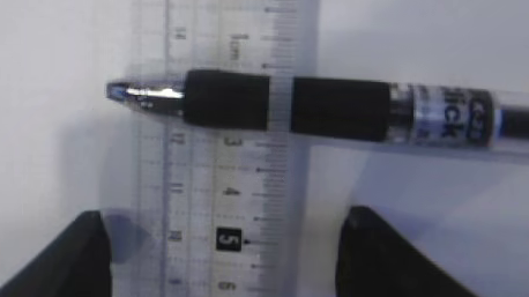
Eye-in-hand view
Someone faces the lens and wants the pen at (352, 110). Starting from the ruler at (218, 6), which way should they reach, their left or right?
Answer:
left
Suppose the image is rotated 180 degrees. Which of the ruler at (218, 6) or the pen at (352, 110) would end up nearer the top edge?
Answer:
the pen
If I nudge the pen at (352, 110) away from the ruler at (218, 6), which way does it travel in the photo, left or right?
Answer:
right
